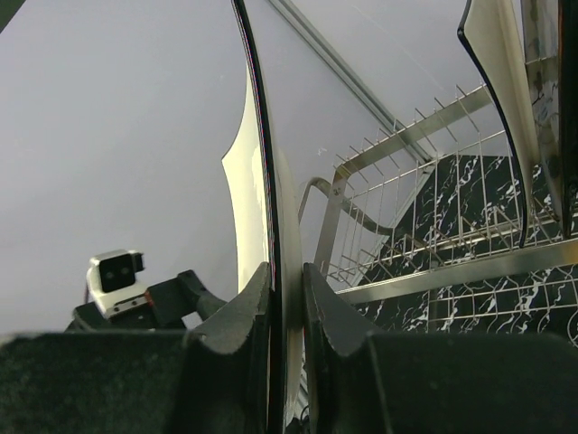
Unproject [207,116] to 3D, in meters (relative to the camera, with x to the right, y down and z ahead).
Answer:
(-0.194, -0.238, 0.805)

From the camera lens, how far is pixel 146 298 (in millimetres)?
411

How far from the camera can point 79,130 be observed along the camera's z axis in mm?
716

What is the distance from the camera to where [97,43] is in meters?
0.701

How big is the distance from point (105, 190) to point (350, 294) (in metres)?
0.599

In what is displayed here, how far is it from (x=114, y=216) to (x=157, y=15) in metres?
0.433

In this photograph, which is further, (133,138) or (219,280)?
(219,280)

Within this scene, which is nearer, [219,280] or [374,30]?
[374,30]

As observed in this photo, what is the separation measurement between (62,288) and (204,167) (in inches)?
15.89

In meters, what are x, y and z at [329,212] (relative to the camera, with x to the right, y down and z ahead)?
(0.057, -0.012, 0.554)

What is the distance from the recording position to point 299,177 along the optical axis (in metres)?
0.920

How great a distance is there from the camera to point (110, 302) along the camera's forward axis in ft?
1.280

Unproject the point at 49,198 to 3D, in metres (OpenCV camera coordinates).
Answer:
(-0.498, -0.046, 0.716)

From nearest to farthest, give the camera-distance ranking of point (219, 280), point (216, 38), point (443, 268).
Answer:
1. point (443, 268)
2. point (216, 38)
3. point (219, 280)

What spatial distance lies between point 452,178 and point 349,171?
1.483 ft

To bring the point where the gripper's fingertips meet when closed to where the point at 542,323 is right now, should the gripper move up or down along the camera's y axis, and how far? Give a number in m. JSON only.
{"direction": "down", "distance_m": 0.148}

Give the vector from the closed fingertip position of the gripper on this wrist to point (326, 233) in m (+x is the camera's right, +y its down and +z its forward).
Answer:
(0.052, 0.000, 0.381)

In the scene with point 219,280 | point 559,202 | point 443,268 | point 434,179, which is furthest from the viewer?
point 434,179

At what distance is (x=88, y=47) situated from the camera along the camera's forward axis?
0.697 m

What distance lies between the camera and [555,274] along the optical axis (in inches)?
23.59

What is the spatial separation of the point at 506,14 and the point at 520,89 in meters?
0.050

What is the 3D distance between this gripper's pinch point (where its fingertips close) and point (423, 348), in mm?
118

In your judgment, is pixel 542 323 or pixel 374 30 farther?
pixel 374 30

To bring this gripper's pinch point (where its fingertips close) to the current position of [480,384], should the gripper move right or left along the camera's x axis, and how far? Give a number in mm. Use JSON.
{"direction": "right", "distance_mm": 18}

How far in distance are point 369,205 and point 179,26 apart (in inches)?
25.77

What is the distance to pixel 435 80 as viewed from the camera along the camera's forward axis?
0.730 m

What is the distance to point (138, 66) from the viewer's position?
0.734 meters
